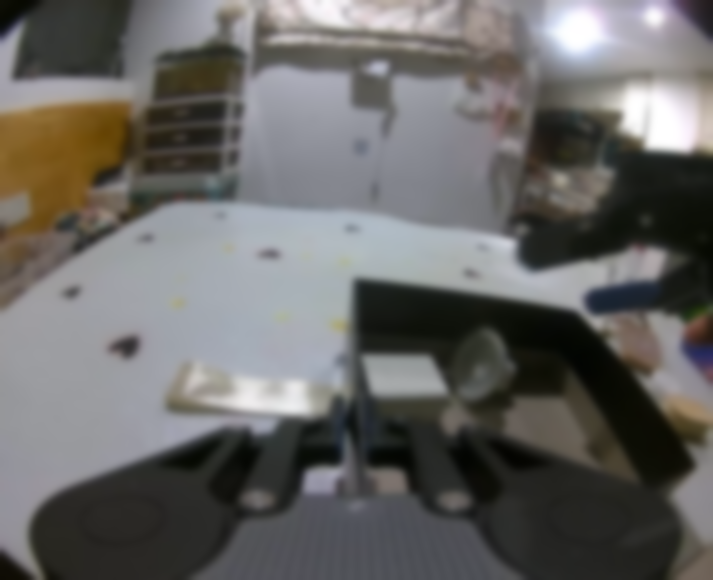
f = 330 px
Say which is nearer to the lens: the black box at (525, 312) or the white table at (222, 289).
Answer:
the black box
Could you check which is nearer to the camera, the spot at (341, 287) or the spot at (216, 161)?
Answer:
the spot at (341, 287)
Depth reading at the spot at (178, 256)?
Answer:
391 millimeters
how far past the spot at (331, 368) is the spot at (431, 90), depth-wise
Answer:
753 millimeters
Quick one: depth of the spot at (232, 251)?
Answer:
423 millimeters
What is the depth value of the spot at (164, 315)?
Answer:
276 millimeters
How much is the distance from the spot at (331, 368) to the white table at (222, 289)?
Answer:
163 millimeters
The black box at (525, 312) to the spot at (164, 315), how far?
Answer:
317 millimeters
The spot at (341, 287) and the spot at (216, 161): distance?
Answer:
902 millimeters
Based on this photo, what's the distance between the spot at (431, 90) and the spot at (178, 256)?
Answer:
1127 millimeters
